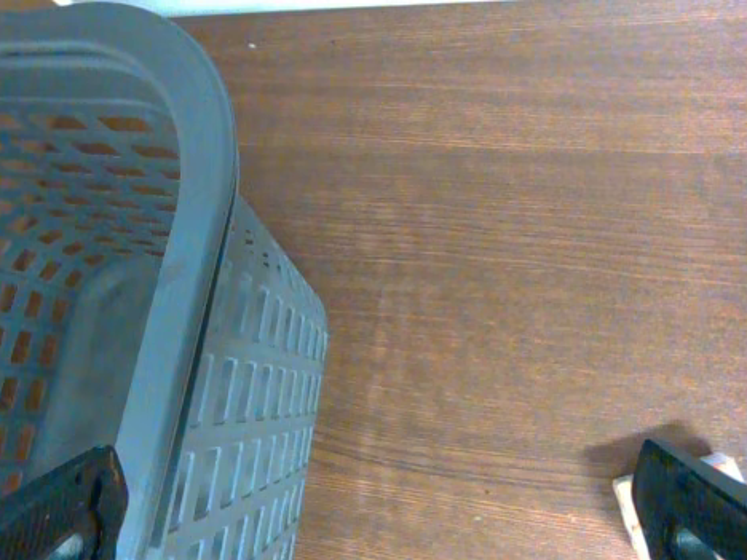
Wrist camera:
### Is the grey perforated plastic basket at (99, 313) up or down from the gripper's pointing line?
Down

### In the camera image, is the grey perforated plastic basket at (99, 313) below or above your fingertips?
Above

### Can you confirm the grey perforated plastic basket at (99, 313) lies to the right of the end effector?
No

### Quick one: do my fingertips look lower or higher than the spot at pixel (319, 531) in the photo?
Higher

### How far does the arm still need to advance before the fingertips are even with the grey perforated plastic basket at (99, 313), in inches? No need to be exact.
13 inches

